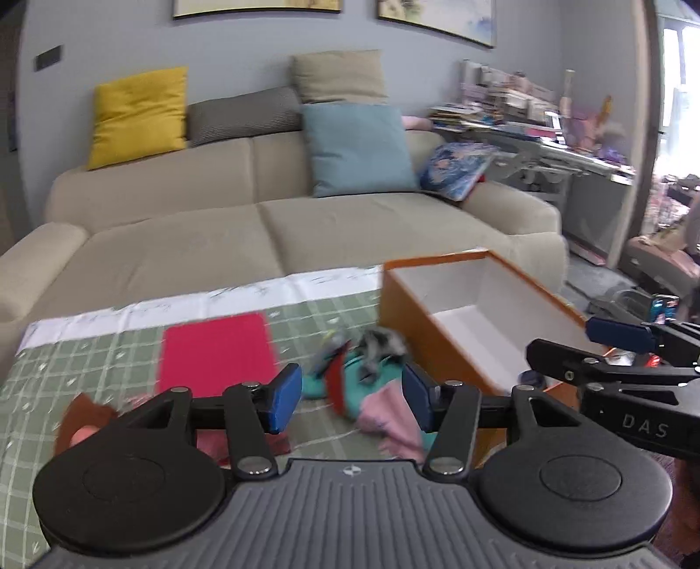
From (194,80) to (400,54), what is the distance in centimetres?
97.6

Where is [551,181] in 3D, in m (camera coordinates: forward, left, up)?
(1.601, -1.178, 0.654)

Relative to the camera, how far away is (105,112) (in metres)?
0.888

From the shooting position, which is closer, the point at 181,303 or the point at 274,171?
the point at 181,303

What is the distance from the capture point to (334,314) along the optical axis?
0.549m

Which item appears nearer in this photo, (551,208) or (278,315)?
(278,315)

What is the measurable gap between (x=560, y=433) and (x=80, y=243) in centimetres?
134.6

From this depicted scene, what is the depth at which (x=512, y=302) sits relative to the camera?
18.77 inches

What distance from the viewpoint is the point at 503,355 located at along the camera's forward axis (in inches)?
18.04

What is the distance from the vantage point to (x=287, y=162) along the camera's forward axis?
1.190 meters

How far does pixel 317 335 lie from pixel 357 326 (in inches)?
2.63

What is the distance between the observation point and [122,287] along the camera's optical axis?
601 millimetres

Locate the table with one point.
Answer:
(66, 363)

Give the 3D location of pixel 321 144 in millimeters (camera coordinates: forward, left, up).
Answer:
(1137, 116, 555)

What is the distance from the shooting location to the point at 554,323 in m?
0.395

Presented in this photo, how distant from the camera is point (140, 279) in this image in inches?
24.80

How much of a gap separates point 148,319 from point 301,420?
362mm

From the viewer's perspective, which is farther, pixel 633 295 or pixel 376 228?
pixel 633 295
